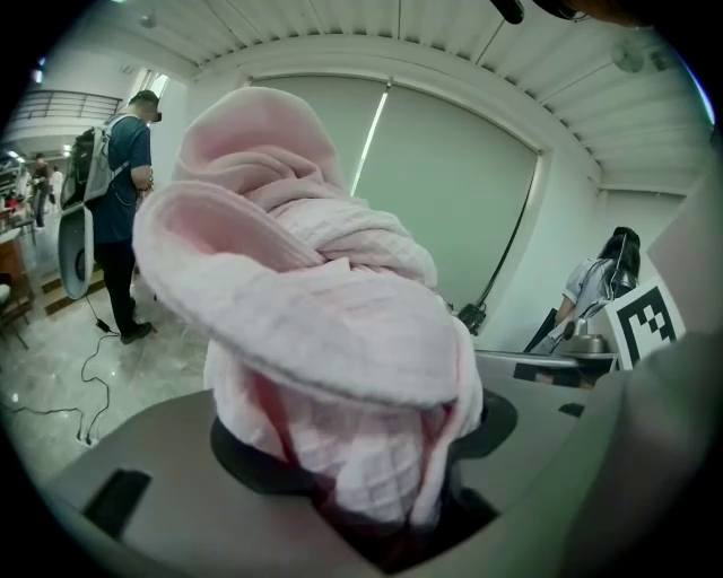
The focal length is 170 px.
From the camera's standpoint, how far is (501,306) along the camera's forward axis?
150.2cm

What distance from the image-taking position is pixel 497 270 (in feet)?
5.245

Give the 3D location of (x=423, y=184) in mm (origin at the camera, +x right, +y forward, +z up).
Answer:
(566, 1423, 980)

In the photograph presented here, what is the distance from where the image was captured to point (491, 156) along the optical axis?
1.234m

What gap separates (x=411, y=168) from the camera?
1380 millimetres

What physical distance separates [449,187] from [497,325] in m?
1.534

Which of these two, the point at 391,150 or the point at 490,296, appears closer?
the point at 391,150

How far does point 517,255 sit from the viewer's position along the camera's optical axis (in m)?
1.400

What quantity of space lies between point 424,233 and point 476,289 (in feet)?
2.902

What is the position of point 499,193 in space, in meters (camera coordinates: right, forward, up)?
(1.419, 1.358, 0.982)

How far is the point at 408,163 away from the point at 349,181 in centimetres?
58.1

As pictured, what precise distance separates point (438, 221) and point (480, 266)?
687mm

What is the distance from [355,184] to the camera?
1467 millimetres

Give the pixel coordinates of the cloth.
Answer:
[329,304]

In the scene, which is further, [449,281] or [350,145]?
[449,281]

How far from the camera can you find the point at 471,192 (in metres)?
1.396

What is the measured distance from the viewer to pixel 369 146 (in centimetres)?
132.9
